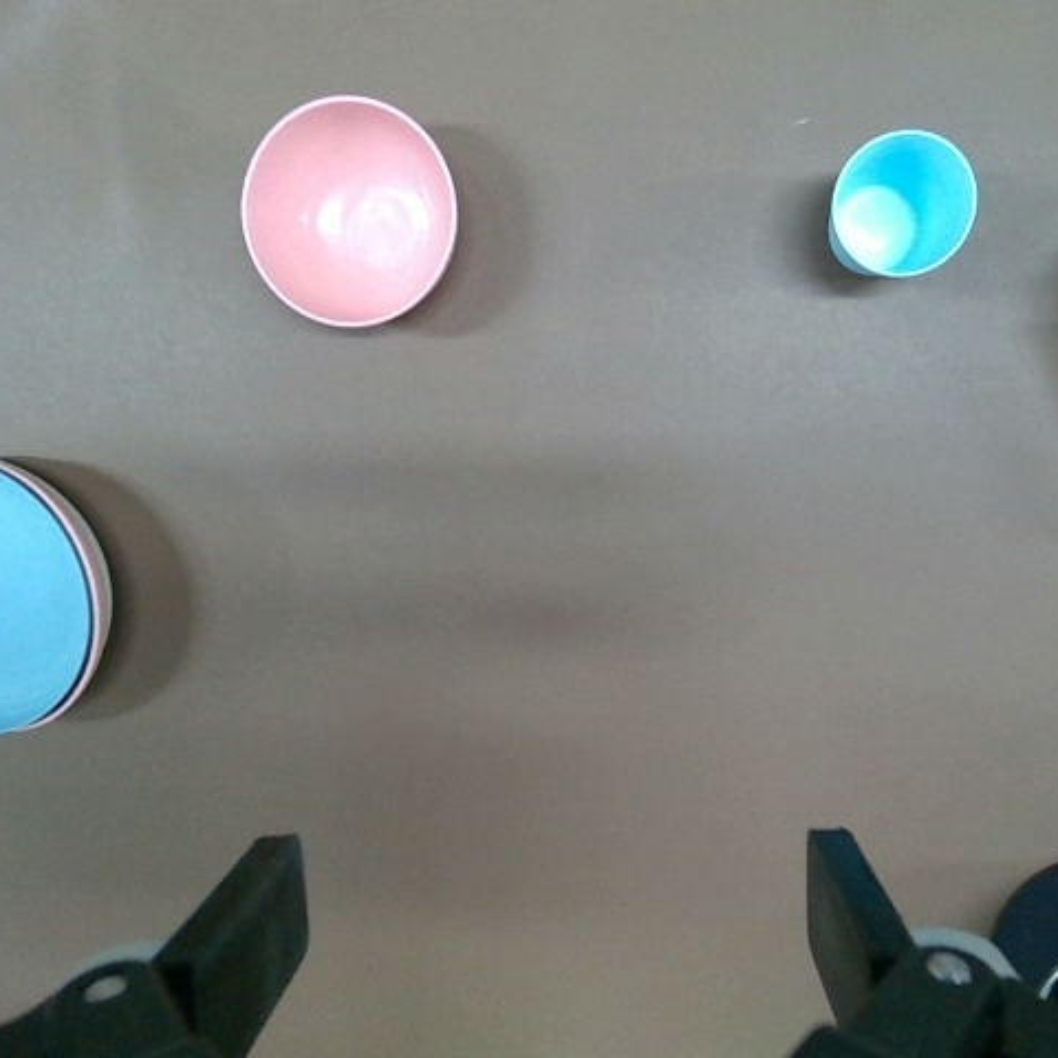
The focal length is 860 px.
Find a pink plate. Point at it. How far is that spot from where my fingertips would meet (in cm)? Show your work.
Where the fingertips would meet: pixel (559, 843), depth ≈ 16.4 cm
Pink plate: pixel (349, 188), depth ≈ 54.8 cm
Forward = object depth − fingertip depth = 54.8 − 16.4 = 38.4 cm
Right of the fingertips ≈ -16.1 cm
Down from the fingertips ≈ -28.2 cm
Distance = √(forward² + right² + down²) = √(38.4² + (-16.1)² + (-28.2)²) = 50.3 cm
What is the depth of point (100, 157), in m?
0.577
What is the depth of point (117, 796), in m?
0.663
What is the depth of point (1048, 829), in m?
0.596
